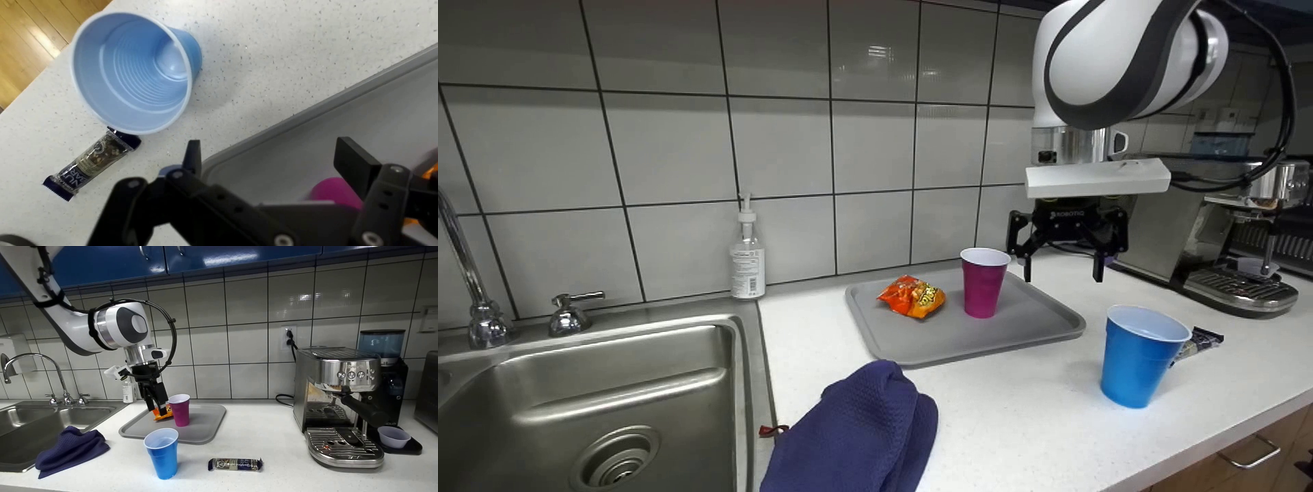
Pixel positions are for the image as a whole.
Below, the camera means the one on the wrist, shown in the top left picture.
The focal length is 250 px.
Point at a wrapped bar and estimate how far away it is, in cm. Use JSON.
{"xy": [94, 162], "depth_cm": 33.8}
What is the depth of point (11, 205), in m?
0.414
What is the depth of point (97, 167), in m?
0.342
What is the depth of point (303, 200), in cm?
34.1
